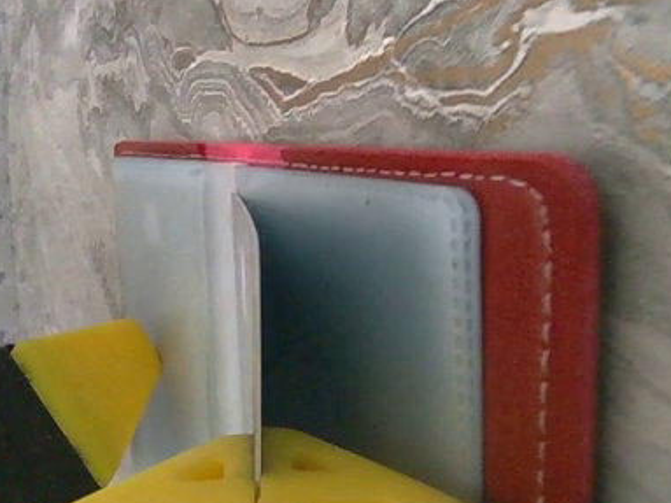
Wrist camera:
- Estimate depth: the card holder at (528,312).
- 7.2 centimetres
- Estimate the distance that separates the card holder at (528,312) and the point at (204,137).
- 10.0 centimetres
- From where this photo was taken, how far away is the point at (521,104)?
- 7.5 centimetres
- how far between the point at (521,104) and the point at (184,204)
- 9.3 centimetres
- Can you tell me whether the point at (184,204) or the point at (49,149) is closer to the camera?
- the point at (184,204)
